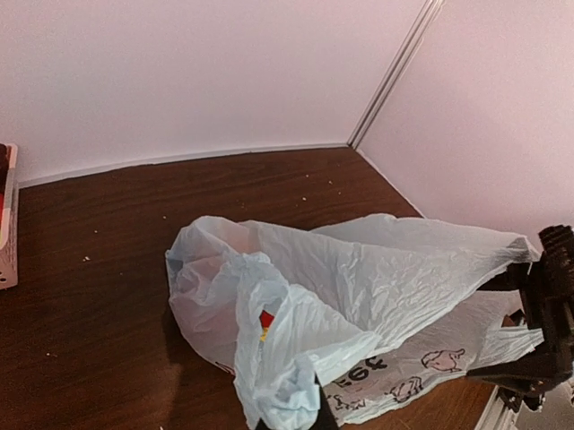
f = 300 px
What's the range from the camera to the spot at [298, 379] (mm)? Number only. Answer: 82
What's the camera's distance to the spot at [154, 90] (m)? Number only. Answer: 0.436
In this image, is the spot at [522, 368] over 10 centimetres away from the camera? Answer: Yes.
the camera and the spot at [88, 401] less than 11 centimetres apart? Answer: No.
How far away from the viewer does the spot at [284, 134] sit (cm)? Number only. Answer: 72.1
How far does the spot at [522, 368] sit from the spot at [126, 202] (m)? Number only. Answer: 0.529
